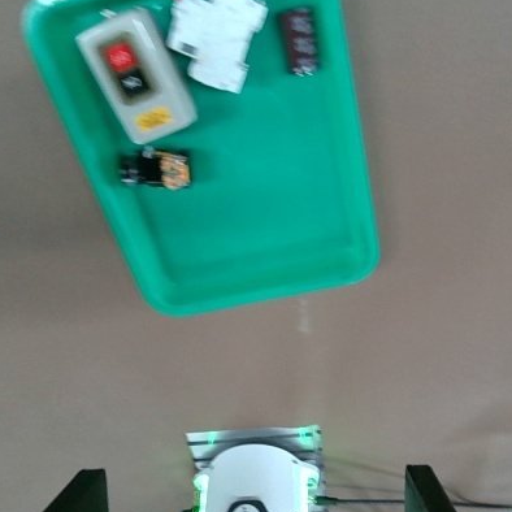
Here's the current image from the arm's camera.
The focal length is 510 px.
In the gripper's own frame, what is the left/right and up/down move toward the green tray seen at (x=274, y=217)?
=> left 0.008m / up 0.101m
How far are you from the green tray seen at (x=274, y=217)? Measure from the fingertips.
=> 0.399m
